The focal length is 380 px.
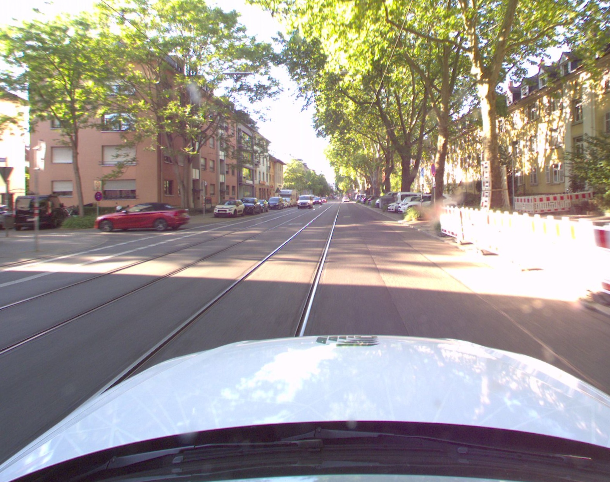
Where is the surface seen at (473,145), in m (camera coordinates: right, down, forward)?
(22.59, -12.52, 47.42)

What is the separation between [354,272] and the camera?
750cm

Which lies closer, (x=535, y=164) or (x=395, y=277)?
(x=395, y=277)

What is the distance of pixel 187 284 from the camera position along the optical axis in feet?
23.4

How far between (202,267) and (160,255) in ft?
8.24

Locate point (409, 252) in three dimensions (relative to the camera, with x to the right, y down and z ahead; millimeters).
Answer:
(2837, 300, 10031)

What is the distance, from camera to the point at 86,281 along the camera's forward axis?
7.77 meters

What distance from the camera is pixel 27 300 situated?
648 cm

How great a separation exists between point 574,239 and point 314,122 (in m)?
43.2

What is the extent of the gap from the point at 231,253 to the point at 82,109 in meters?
16.2

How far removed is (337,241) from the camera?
1258cm

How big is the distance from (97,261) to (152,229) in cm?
1077

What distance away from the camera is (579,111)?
25.8 metres

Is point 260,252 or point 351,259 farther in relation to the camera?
point 260,252

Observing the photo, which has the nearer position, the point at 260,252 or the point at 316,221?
the point at 260,252

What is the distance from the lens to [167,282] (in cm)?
740

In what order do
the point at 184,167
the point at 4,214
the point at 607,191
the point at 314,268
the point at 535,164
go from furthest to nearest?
the point at 184,167
the point at 535,164
the point at 607,191
the point at 4,214
the point at 314,268

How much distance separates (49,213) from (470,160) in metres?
46.5

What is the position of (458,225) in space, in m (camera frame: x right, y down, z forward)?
(4.90, -0.49, 11.57)

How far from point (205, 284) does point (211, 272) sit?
3.43ft

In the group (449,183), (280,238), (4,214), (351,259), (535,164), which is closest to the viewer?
(351,259)

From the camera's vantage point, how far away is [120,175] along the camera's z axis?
3294cm

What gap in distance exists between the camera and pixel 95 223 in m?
24.7
